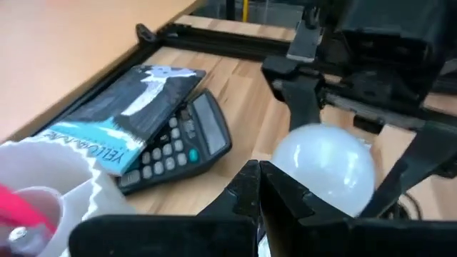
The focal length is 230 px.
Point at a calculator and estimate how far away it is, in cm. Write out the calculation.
Pixel: (191, 143)
Edges: (133, 192), (222, 113)
Apparent size = √((222 − 133)² + (192 − 113)²) = 119 px
Actual size ≈ 13.7 cm
Depth = focal length × actual size / apparent size = 230 × 13.7 / 119 = 26.5 cm
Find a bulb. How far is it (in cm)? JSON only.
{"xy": [321, 155], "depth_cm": 12.1}
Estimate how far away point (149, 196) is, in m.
0.26
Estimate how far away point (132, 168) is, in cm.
26.8
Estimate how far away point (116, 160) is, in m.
0.25
